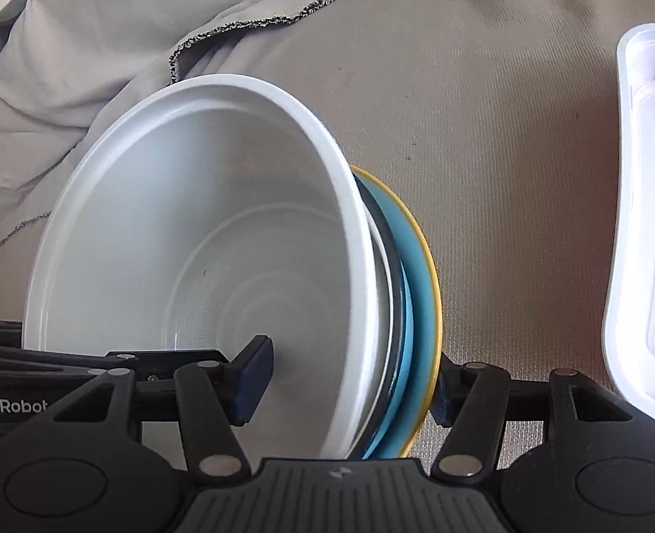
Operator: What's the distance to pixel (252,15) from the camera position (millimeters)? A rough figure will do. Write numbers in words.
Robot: Three hundred seventy-one millimetres
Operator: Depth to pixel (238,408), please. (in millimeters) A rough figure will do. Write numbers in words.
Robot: Ninety-four millimetres
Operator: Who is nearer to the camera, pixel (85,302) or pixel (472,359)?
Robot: Pixel (85,302)
